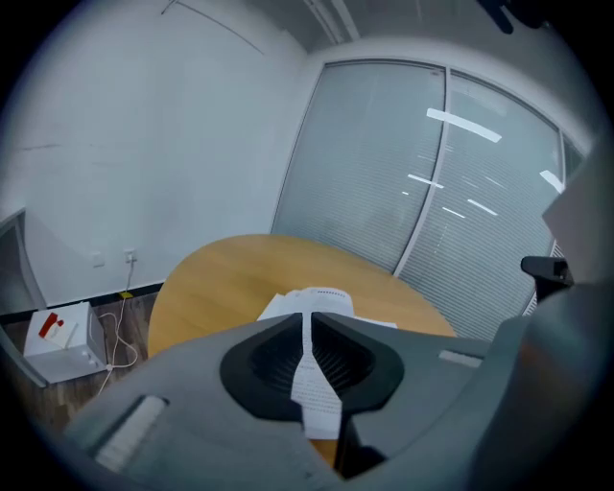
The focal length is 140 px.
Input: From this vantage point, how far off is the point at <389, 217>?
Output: 83.9 centimetres or so.
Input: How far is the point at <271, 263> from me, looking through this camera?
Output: Around 50.3 centimetres.
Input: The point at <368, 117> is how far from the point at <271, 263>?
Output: Around 119.6 centimetres.
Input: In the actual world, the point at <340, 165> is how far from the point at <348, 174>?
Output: Straight line: 10.0 centimetres.
